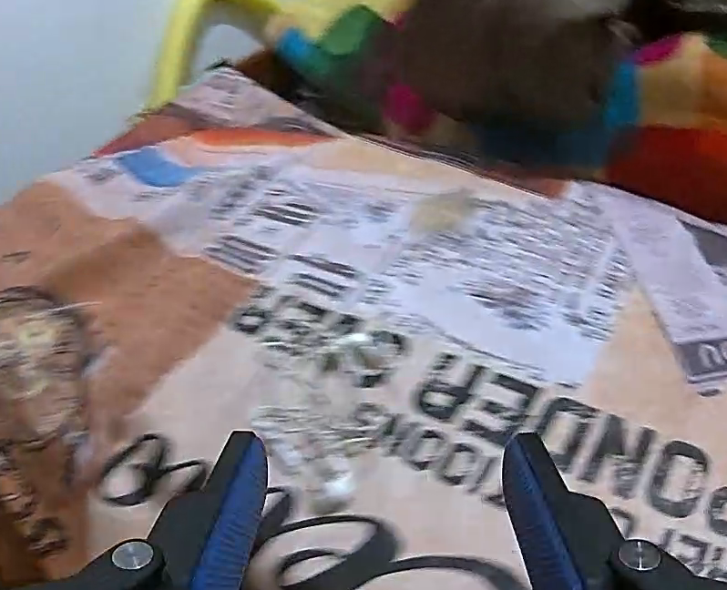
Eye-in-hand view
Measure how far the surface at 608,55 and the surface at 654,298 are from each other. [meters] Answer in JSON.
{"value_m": 0.230}

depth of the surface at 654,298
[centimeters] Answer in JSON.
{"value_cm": 30.9}

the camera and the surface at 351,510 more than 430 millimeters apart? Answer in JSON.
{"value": false}

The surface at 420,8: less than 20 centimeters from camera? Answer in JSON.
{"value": false}

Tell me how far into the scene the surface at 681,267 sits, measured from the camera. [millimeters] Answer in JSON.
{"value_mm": 322}

